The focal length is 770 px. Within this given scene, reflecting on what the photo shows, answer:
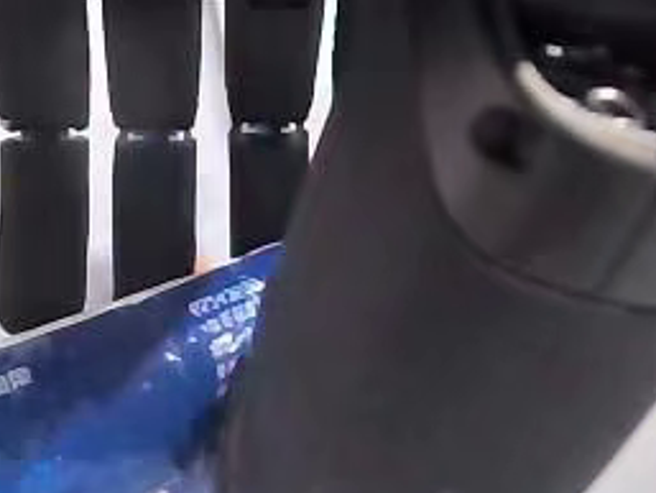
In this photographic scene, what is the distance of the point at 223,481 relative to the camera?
0.306 ft

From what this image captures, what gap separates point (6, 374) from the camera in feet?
0.326

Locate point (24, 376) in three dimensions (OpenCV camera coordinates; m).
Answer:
(-0.041, 0.018, 0.100)

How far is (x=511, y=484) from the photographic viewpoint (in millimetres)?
67

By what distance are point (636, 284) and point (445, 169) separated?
0.049ft

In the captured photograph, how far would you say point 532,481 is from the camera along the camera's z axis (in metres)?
0.067

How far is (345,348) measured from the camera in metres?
0.065

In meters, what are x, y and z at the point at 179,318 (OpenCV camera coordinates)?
(-0.022, 0.010, 0.111)

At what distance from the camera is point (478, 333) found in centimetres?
5.8

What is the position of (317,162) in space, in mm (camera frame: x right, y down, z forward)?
(-1, -7, 65)

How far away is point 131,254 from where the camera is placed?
13.7cm

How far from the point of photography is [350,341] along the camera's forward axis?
6.5 centimetres

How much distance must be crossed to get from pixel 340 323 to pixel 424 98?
21mm

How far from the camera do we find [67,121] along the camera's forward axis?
131 mm

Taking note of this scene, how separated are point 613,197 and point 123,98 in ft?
0.334

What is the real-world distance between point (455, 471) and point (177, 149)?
0.285ft
